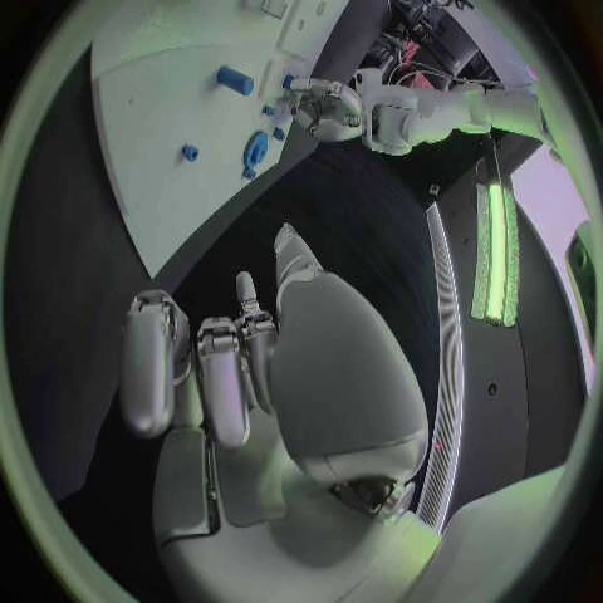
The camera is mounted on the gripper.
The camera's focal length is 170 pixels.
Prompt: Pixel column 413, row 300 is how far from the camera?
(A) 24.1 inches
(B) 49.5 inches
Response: (B)

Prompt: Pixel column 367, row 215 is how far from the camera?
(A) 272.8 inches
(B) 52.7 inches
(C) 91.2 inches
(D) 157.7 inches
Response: (B)

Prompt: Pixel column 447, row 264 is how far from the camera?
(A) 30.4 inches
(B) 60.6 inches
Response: (B)

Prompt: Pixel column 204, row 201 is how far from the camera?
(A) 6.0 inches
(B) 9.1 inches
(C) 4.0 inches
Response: (B)

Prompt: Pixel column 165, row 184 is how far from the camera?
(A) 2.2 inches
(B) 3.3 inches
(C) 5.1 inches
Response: (C)

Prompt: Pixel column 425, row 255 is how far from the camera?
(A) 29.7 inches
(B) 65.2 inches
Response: (B)

